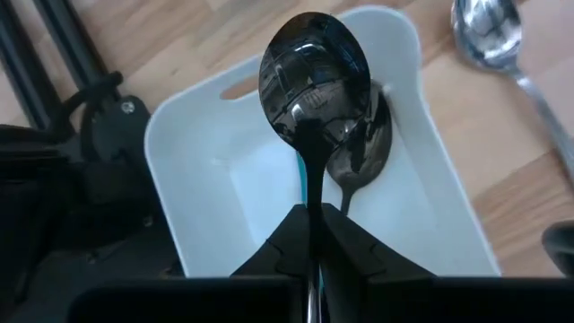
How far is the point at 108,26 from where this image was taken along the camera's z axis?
0.253m

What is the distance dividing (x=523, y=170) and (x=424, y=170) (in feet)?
0.201

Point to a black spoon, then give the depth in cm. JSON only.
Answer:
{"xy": [313, 81], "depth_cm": 9.6}

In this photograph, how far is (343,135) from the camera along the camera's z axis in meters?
0.099

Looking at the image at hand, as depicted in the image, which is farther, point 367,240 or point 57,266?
point 57,266

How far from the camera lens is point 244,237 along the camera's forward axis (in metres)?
0.203

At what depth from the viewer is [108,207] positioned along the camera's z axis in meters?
0.172

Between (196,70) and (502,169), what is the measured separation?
0.231 metres

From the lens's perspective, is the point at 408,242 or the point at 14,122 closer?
the point at 408,242

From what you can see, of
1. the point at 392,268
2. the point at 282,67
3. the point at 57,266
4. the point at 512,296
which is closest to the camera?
the point at 512,296

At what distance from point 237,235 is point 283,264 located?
5.50 inches

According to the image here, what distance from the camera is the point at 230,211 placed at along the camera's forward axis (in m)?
0.206

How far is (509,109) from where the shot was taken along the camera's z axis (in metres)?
0.185

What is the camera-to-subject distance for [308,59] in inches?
3.79

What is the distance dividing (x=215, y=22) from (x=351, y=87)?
178 millimetres

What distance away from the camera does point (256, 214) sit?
21.5 centimetres

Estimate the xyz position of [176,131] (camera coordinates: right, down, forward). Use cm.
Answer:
(-6.4, -1.9, 16.5)

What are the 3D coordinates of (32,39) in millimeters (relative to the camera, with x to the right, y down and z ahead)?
(-236, -116, 265)
